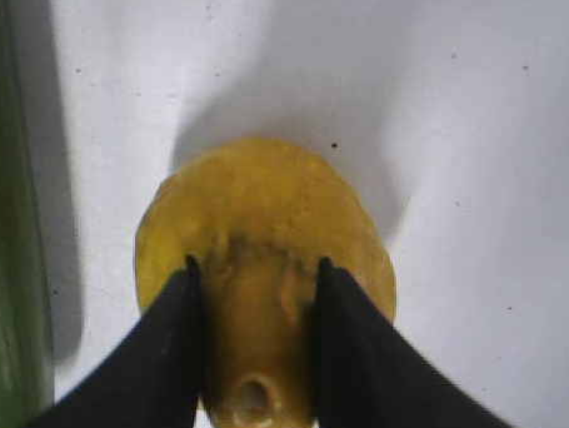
Q: If I'm looking through this camera, how far away is the point at (106, 194)?
a: 19.4 cm
b: 63.8 cm
c: 28.9 cm
d: 42.9 cm
A: a
Q: closest to cam between the point at (453, 279) and the point at (220, 336)?
a: the point at (453, 279)
b: the point at (220, 336)
A: b
Q: Where along the depth axis is the point at (349, 406), counting from the camera?
a: 4.9 cm
b: 16.9 cm
c: 9.1 cm
d: 31.1 cm
A: c
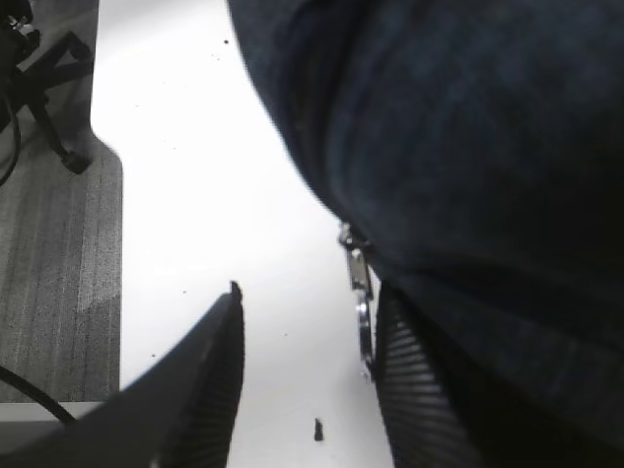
Q: If I'm looking through this camera, how far away is the point at (198, 260)?
a: 23.3 cm
b: 7.5 cm
c: 13.2 cm
A: a
Q: closest to cam between the point at (41, 148) and the point at (410, 340)?
a: the point at (410, 340)
b: the point at (41, 148)
A: a
Q: Where along the depth axis is the point at (2, 202), counting from the camera?
a: 164.5 cm
b: 30.0 cm
c: 52.9 cm
d: 93.3 cm
A: a
